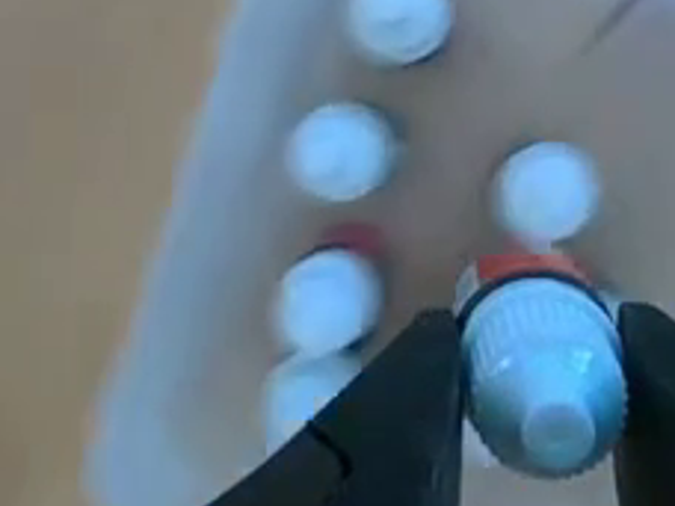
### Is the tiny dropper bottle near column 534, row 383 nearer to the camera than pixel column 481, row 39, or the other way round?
tiny dropper bottle near column 534, row 383

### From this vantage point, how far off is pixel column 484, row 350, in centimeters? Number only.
9.2

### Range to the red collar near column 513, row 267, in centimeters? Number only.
10.7

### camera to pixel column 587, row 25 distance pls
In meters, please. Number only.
0.196

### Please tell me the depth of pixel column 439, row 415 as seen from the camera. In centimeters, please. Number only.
7.7

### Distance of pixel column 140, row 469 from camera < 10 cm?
Nope

